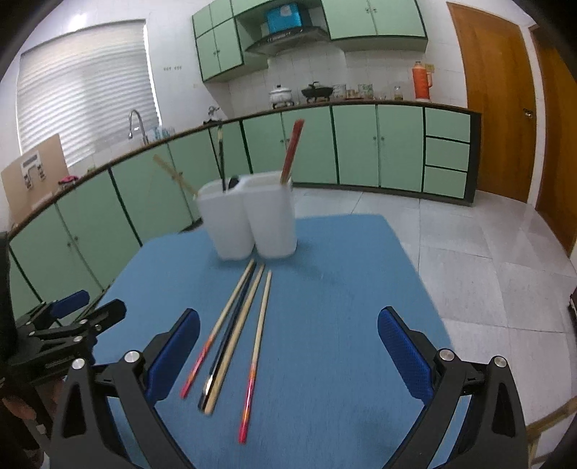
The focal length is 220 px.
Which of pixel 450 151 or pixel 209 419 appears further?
pixel 450 151

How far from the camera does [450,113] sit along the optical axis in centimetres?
103.1

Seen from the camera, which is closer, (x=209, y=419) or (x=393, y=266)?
(x=209, y=419)

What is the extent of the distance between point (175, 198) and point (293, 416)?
1662 mm

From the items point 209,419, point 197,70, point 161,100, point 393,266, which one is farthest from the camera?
point 197,70

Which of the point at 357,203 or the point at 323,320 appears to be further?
the point at 357,203

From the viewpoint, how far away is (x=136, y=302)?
1.026ft

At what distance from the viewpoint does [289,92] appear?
1793 millimetres

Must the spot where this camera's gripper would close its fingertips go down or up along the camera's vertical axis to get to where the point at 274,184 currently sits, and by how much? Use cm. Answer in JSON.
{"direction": "up", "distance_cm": 13.3}

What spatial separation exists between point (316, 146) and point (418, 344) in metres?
1.907

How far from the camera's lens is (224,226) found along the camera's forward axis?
1.090 feet

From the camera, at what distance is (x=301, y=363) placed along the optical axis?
20.3 centimetres

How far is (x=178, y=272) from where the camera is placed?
14.57 inches

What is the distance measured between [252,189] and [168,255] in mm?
265

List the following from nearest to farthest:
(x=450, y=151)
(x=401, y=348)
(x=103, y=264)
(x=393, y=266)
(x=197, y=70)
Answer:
(x=401, y=348) < (x=393, y=266) < (x=103, y=264) < (x=450, y=151) < (x=197, y=70)

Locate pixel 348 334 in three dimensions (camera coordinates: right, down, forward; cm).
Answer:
(6.5, 9.7, 22.3)

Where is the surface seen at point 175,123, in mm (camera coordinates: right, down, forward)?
(-1159, -1255, 1800)

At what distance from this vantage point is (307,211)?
1.617m

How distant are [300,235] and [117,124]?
6.668ft

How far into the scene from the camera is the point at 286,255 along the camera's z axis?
0.358 meters

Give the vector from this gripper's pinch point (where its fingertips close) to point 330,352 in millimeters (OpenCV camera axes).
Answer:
(42, 74, 79)

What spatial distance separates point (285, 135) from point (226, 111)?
1.150m

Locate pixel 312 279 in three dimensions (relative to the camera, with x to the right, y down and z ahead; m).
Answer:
(0.032, 0.047, 0.306)

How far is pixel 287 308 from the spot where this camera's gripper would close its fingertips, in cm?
14.7

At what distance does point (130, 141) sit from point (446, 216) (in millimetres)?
2655

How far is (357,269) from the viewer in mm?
309

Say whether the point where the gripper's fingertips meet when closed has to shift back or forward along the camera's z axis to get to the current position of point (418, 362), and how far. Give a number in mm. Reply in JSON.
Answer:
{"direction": "back", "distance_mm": 67}
